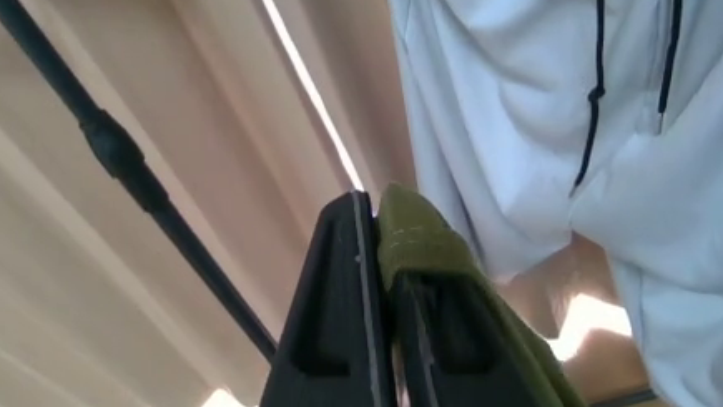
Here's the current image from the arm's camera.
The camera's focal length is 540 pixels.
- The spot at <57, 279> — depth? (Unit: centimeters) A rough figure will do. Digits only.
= 91
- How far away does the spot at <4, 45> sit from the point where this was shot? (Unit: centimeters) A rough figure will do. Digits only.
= 65
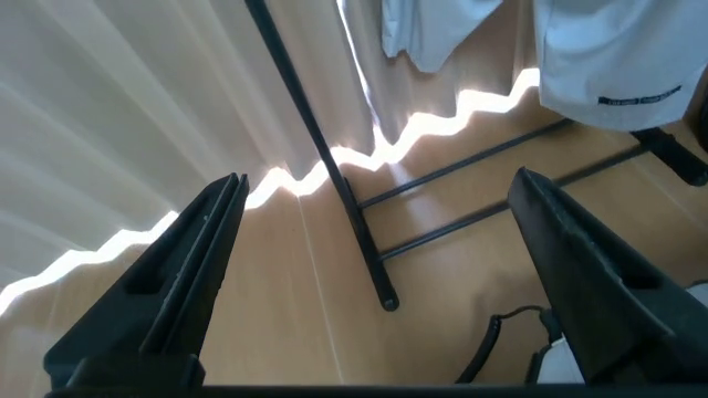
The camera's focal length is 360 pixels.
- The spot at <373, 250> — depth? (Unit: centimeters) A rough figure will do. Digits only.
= 90
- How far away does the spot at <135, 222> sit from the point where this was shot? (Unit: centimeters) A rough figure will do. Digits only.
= 104
